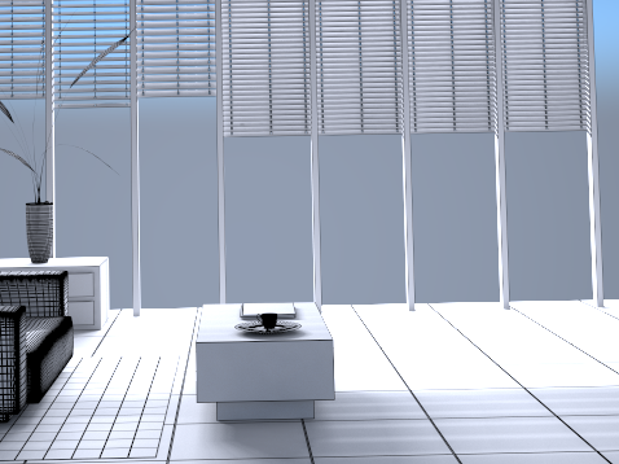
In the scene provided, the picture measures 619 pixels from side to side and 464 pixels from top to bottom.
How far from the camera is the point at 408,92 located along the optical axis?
28.7 feet

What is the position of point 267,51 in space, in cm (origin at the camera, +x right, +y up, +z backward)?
(-32, 140, -879)

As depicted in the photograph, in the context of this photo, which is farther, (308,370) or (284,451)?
(308,370)

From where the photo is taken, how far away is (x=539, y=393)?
616cm

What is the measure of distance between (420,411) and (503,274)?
3325 mm

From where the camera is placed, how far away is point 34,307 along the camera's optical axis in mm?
6817

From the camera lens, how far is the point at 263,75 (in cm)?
881

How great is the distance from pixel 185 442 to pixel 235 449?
0.25 meters

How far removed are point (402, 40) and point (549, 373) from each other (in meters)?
3.13

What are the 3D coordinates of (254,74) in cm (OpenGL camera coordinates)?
(-42, 122, -878)

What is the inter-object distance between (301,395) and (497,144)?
12.8 ft

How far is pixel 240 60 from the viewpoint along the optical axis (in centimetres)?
879

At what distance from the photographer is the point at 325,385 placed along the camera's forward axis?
554cm

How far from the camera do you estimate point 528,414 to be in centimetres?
573

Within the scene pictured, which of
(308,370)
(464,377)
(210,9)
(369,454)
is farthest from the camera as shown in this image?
(210,9)

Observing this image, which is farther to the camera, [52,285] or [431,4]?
[431,4]

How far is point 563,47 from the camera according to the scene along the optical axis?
8934 mm

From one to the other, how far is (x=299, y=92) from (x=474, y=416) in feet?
12.4

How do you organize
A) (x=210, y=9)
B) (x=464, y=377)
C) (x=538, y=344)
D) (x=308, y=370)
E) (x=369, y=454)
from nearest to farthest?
(x=369, y=454), (x=308, y=370), (x=464, y=377), (x=538, y=344), (x=210, y=9)

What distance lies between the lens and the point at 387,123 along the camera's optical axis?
29.1 ft

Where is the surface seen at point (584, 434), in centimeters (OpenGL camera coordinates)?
(122, -88, -535)

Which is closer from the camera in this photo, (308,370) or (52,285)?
(308,370)

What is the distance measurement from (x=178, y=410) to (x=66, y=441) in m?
0.74
